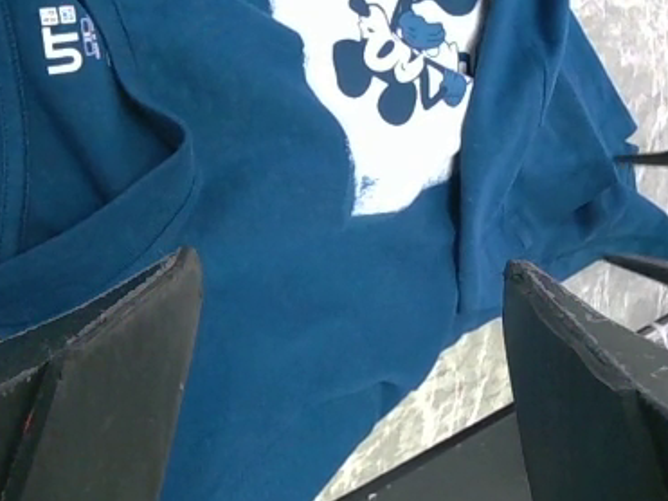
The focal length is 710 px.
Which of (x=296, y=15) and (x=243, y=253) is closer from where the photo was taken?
(x=243, y=253)

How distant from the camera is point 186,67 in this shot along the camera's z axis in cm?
27.2

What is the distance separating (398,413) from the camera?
0.41 m

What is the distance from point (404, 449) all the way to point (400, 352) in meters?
0.09

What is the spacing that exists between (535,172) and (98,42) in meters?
0.30

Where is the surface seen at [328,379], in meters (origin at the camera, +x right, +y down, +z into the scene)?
(-0.002, 0.057, 0.324)

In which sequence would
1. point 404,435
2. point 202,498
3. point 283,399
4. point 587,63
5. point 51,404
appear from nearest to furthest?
1. point 51,404
2. point 202,498
3. point 283,399
4. point 404,435
5. point 587,63

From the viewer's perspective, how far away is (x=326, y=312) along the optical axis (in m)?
0.32

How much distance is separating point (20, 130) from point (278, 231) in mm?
106

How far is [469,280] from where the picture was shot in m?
0.39

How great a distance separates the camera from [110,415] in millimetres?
105

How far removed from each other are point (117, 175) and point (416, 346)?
17.8cm

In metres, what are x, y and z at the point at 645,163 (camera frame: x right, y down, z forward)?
(0.179, -0.050, 0.390)

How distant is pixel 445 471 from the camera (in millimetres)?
442

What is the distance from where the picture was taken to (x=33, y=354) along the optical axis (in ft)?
0.31

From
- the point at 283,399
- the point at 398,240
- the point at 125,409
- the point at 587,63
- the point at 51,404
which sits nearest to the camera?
the point at 51,404

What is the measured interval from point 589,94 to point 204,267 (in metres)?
0.36

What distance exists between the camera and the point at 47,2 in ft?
0.75

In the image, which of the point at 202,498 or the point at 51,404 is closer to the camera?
the point at 51,404

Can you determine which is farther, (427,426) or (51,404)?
(427,426)

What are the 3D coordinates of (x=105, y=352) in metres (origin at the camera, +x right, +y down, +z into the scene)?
(-0.032, 0.014, 0.103)

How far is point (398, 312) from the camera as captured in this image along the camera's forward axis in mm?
352

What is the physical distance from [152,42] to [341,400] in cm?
18.0
